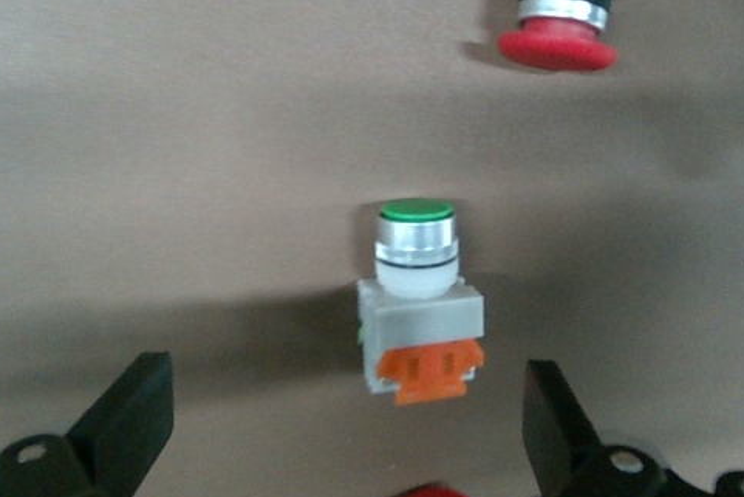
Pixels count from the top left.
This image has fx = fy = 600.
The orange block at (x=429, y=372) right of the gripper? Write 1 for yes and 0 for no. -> 1
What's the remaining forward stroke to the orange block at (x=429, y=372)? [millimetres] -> Roughly 29 mm
